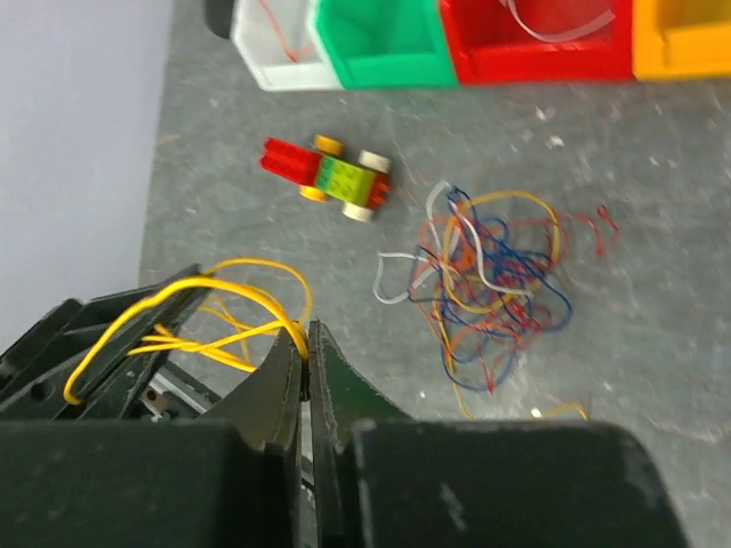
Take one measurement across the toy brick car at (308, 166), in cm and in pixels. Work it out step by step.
Real size ≈ 12.9 cm
Edge pixels: (263, 151), (386, 194)
Size in pixels = √((386 − 263)² + (194 − 151)²) = 130 px
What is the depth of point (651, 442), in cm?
32.1
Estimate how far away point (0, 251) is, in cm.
72.8
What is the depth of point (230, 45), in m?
0.639
